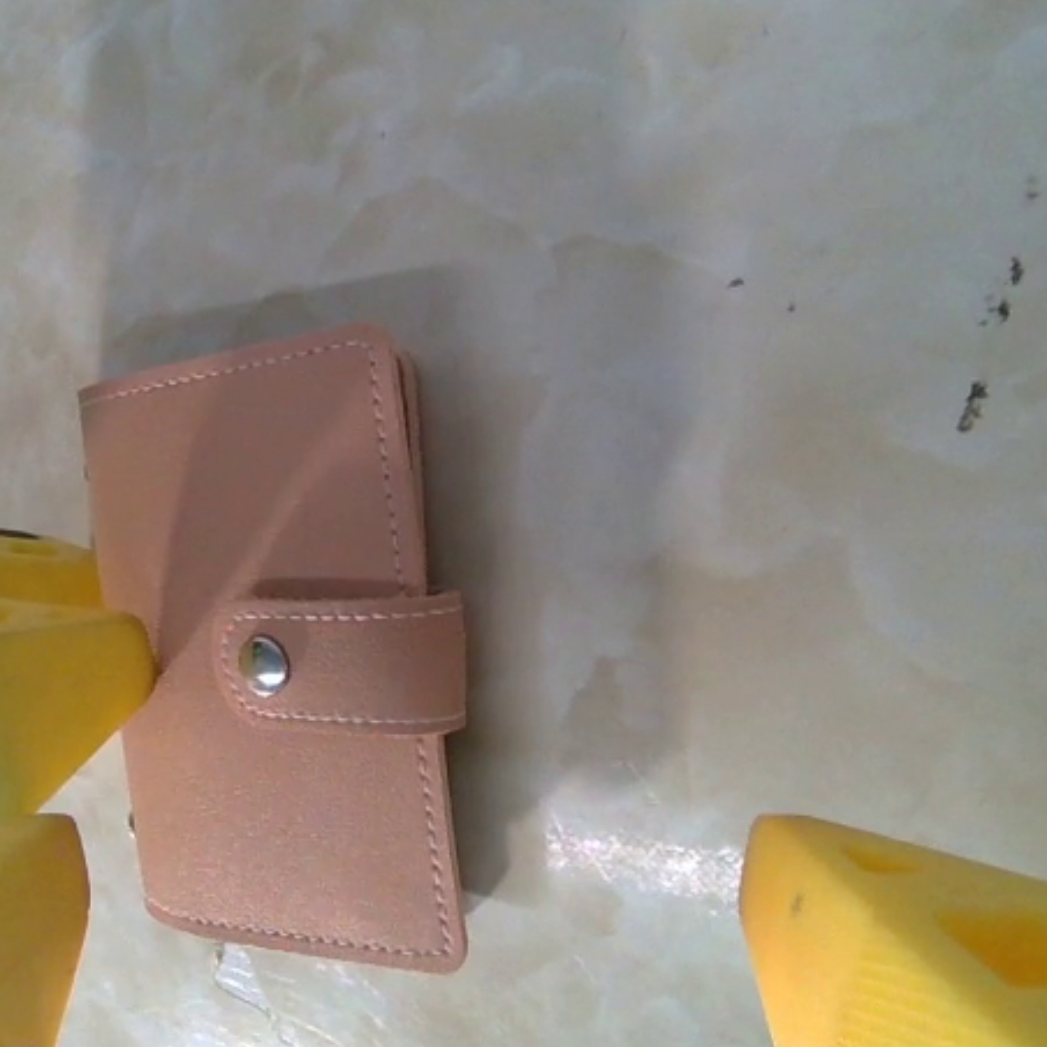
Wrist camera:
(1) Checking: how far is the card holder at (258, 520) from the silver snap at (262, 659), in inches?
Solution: approximately 0.9in
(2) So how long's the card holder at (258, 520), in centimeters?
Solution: approximately 10.5cm
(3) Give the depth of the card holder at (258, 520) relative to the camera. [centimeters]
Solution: approximately 15.2cm
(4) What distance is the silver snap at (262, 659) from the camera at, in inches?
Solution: approximately 5.8in
